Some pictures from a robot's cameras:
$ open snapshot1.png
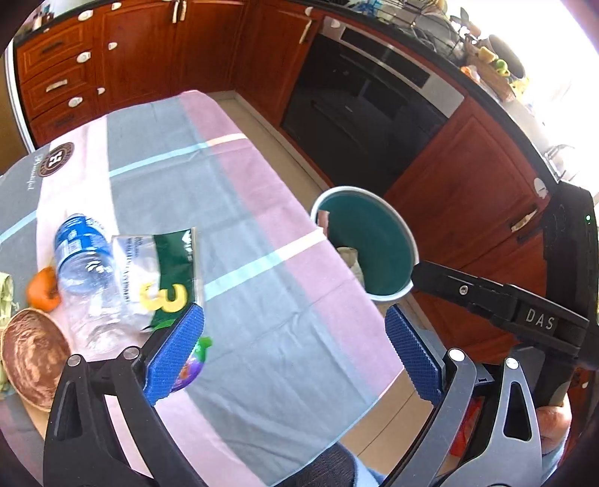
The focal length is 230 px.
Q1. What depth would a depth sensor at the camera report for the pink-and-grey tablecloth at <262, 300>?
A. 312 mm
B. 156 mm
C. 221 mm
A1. C.

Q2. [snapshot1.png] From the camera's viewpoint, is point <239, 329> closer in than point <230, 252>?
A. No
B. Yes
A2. B.

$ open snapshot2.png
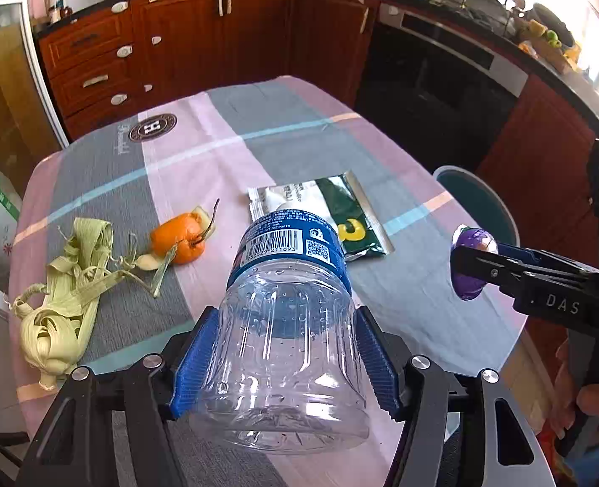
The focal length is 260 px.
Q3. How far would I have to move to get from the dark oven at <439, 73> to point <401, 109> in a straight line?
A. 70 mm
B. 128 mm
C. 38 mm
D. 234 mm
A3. D.

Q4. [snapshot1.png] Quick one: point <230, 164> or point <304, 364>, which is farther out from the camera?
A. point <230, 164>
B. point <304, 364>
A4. A.

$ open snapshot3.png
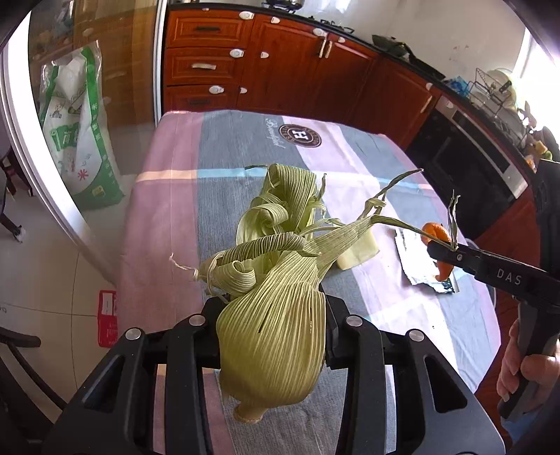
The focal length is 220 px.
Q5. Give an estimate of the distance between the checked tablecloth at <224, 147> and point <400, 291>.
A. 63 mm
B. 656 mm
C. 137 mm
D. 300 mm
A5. D.

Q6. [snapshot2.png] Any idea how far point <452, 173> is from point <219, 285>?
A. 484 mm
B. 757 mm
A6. A.

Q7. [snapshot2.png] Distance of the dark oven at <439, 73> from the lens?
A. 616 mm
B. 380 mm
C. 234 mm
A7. A.

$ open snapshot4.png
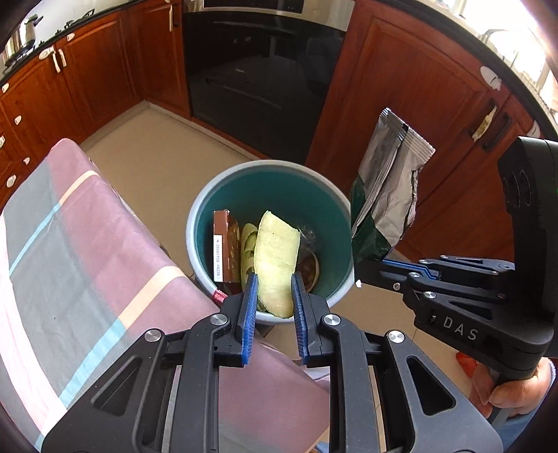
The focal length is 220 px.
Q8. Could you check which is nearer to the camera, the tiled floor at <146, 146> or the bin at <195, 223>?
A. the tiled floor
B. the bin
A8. B.

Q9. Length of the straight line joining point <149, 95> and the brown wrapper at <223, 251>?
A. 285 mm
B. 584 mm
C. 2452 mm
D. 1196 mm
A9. D.

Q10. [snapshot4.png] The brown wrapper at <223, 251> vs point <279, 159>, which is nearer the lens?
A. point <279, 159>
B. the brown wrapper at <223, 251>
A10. B.

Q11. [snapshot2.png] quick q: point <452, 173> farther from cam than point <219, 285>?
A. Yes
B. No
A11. A.

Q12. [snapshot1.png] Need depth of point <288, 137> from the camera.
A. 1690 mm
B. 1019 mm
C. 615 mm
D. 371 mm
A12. B.

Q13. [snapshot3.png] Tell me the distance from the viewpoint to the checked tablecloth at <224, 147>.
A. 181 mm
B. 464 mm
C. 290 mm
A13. C.

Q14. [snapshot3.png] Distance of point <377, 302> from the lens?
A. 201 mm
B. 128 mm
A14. A.

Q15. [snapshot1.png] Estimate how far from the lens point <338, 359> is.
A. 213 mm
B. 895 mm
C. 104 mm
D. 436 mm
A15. A.

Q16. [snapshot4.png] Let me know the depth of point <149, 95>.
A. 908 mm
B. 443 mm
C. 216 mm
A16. A.

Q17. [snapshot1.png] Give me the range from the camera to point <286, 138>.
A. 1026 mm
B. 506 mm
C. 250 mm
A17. A.

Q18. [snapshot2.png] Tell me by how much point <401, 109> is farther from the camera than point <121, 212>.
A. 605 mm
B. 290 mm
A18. A.

